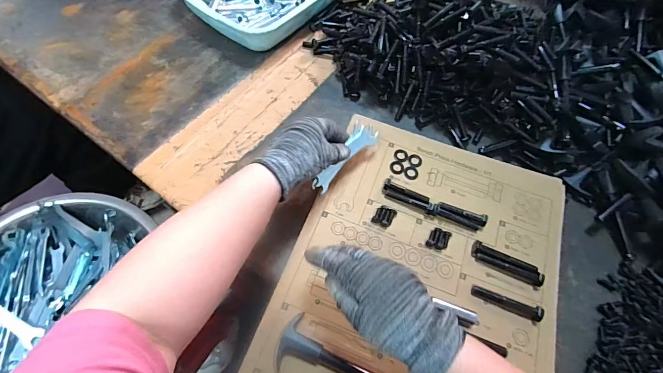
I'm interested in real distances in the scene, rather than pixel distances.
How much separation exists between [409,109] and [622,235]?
332mm

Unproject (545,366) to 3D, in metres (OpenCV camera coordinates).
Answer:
(0.227, 0.191, 0.362)

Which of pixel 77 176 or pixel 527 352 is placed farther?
pixel 77 176

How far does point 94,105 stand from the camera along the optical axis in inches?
20.70

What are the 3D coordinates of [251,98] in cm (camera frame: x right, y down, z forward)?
(-12.6, -13.7, 53.6)

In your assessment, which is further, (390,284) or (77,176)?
(77,176)

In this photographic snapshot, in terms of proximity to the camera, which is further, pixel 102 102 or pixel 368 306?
pixel 102 102

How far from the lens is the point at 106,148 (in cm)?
48.8

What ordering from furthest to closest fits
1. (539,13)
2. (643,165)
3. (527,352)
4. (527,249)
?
(539,13)
(643,165)
(527,249)
(527,352)

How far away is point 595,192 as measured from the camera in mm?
483

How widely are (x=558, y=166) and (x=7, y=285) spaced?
0.875 m

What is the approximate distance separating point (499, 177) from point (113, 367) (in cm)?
45.8

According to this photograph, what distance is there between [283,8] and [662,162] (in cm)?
60.8

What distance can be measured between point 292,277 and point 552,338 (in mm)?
293

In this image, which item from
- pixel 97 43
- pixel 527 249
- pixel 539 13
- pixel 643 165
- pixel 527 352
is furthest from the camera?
pixel 539 13

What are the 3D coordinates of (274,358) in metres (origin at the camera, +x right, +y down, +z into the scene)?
(-0.057, 0.174, 0.346)

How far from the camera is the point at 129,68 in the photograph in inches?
21.97

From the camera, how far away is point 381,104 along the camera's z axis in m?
0.540

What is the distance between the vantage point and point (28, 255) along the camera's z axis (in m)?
0.548

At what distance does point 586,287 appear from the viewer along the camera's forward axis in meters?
0.432

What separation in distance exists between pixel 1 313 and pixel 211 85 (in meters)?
0.470

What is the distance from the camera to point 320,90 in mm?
549

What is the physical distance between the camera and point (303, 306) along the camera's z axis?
373 mm
